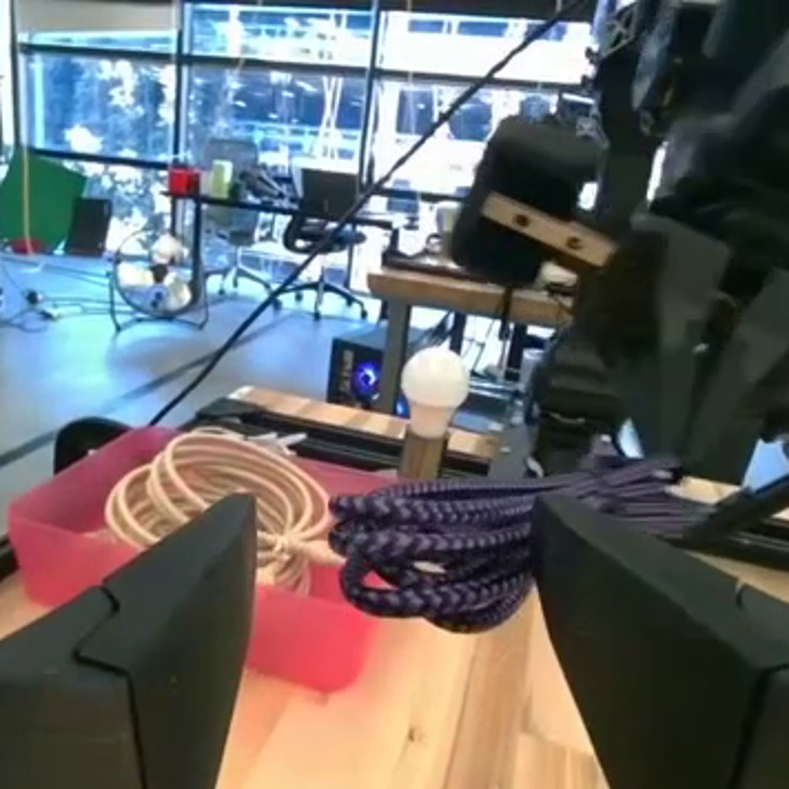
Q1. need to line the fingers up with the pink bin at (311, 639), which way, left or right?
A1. left

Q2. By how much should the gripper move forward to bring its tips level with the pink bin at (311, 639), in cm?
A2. approx. 25.7 centimetres

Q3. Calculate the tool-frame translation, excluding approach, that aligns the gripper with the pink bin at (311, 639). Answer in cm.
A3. left by 2.4 centimetres, down by 22.1 centimetres

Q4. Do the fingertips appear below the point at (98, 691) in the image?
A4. no

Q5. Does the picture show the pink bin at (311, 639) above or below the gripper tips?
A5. below

